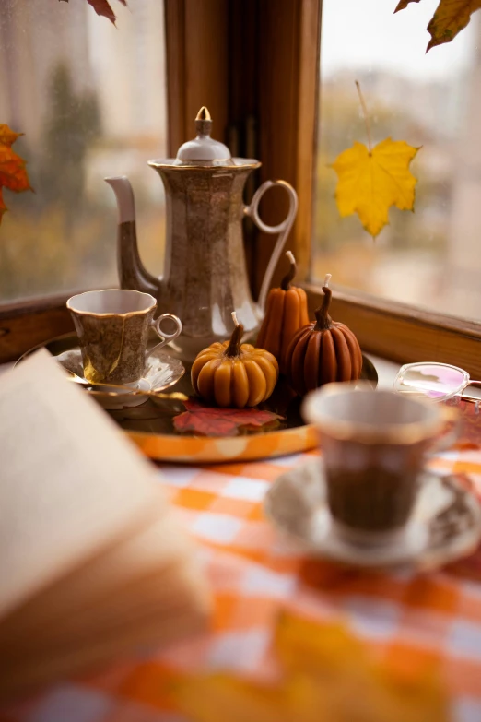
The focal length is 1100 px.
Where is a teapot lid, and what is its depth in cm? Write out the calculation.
Pixel: (204, 146)
Opposite edges: (202, 106), (205, 164)
Size in the image = sqrt((205 - 202)^2 + (164 - 106)^2) = 58 px
Physical size: about 4.9 cm
Depth = focal length * physical size / size in the image = 1100 * 4.9 / 58 = 92.9 cm
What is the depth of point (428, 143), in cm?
97.7
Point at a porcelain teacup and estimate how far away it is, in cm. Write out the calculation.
Pixel: (117, 333)
Opposite edges: (99, 383), (132, 290)
Size in the image = sqrt((132 - 99)^2 + (383 - 290)^2) = 99 px
Physical size: about 7.7 cm
Depth = focal length * physical size / size in the image = 1100 * 7.7 / 99 = 85.6 cm
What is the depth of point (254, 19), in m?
1.075
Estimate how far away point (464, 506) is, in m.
0.683
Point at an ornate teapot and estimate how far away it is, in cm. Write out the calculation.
Pixel: (201, 240)
Opposite edges: (192, 358), (201, 109)
Size in the image = sqrt((201 - 192)^2 + (358 - 109)^2) = 249 px
Physical size: about 21.6 cm
Depth = focal length * physical size / size in the image = 1100 * 21.6 / 249 = 95.4 cm
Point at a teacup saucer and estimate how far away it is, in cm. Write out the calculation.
Pixel: (149, 382)
Opposite edges: (64, 367), (182, 375)
Size in the image = sqrt((182 - 64)^2 + (375 - 367)^2) = 118 px
Physical size: about 9.7 cm
Depth = focal length * physical size / size in the image = 1100 * 9.7 / 118 = 90.4 cm
